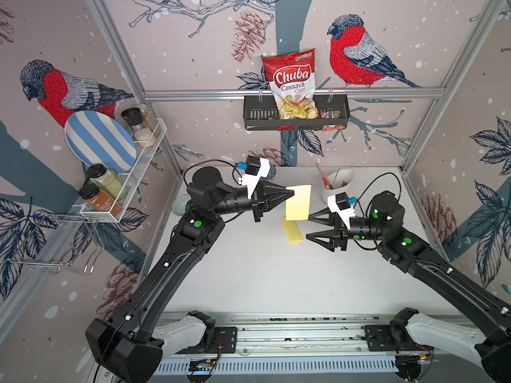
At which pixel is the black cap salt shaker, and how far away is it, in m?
(145, 139), 0.847 m
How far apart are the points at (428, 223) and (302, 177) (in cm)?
61.3
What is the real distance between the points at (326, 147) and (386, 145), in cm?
30.7
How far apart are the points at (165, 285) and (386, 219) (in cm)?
47.4
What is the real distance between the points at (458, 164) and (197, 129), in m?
1.102
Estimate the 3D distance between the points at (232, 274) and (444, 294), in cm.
70.1
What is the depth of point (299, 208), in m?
0.613
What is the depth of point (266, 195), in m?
0.537
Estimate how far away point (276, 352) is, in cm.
73.4
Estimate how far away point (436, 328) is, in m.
0.566
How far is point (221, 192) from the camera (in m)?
0.504
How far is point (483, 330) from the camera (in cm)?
43.2
